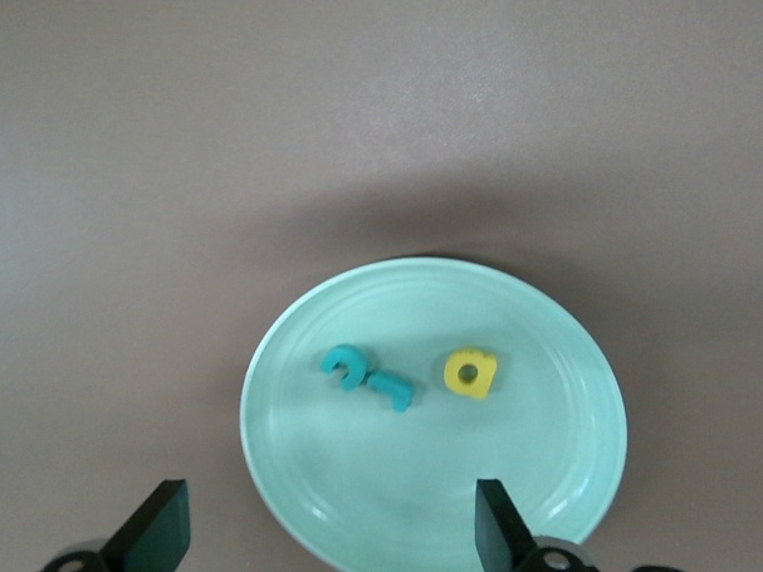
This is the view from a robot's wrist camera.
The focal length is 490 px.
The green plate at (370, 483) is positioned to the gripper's right.
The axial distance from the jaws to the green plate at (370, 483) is 108 millimeters.
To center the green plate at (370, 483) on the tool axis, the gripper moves 13 millimeters right and 48 millimeters down.
